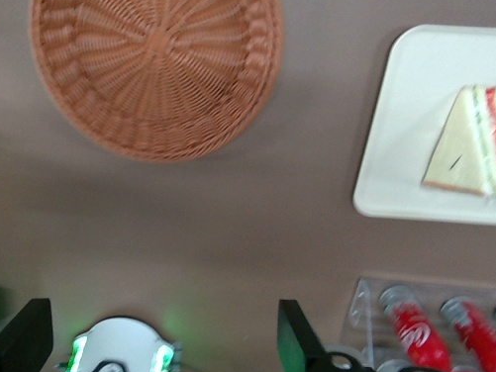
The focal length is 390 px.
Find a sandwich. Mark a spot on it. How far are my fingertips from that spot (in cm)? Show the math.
Where the fingertips would meet: pixel (168, 305), depth ≈ 16.3 cm
Sandwich: pixel (470, 141), depth ≈ 52.1 cm
Ahead = object depth - fingertip depth = 52.1 - 16.3 = 35.8 cm
Right of the fingertips ≈ 38.6 cm
Down from the fingertips ≈ -10.7 cm
Total distance = √(ahead² + right² + down²) = √(35.8² + 38.6² + (-10.7)²) = 53.7 cm
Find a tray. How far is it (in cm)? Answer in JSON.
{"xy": [401, 128], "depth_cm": 52.0}
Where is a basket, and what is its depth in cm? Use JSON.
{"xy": [156, 45], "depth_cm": 48.1}
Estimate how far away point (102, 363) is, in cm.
62.6
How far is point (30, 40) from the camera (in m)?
0.50
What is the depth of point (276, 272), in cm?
64.4
